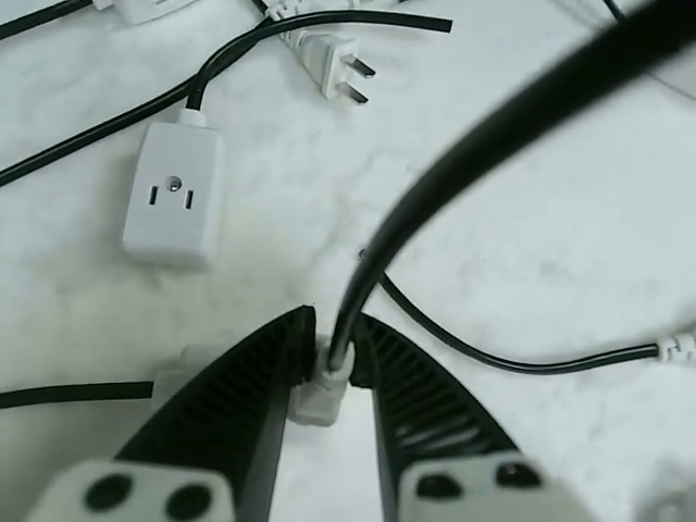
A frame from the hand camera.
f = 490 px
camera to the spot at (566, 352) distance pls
approx. 18.8 centimeters
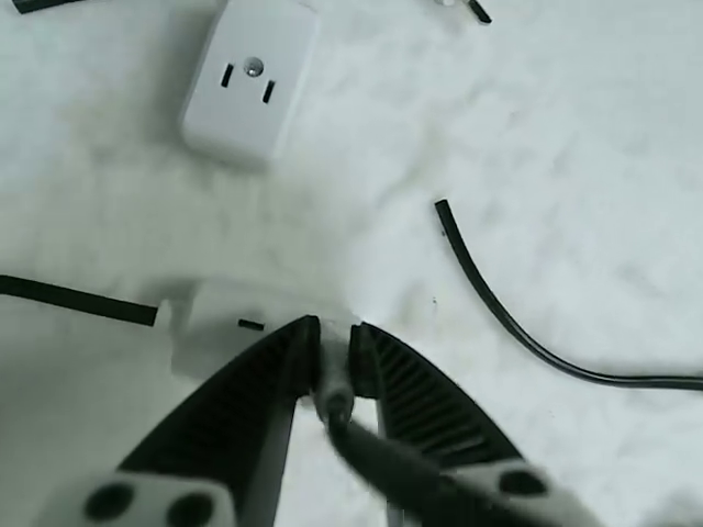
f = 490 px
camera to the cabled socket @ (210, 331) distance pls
approx. 13.9 centimeters
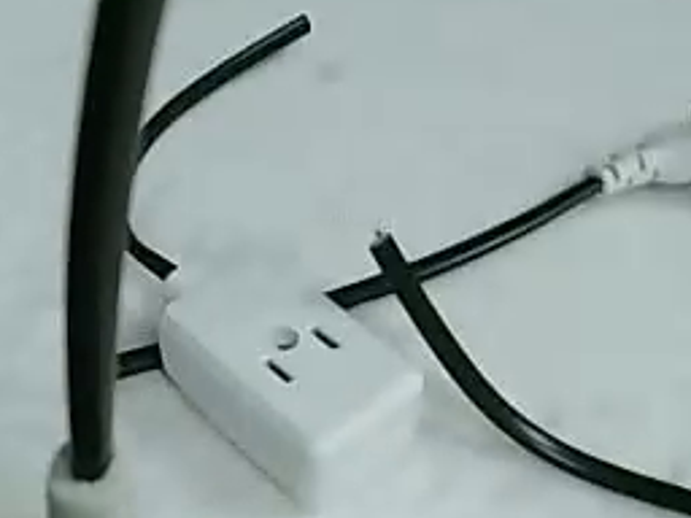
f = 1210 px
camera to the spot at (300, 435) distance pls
approx. 21.4 centimeters
